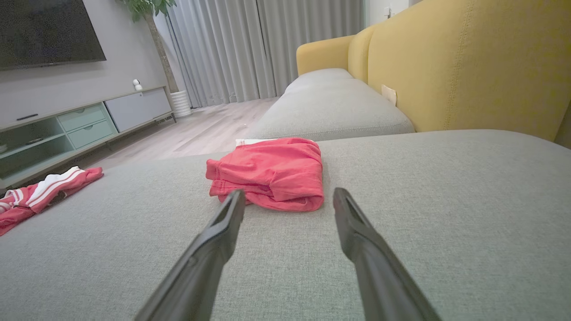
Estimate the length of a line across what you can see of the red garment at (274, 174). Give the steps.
Physical size: about 15.2 cm
Opposite edges: (205, 174), (322, 174)
Size in the image = 322 - 205 = 117 px
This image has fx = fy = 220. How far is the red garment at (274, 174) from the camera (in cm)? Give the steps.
Distance from the camera = focal length * physical size / size in the image = 220 * 15.2 / 117 = 28.6 cm
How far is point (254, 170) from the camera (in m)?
0.300
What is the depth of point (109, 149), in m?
2.352
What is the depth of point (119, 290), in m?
0.219
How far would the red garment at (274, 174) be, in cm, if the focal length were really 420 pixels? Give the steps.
Distance from the camera = focal length * physical size / size in the image = 420 * 15.2 / 117 = 54.6 cm
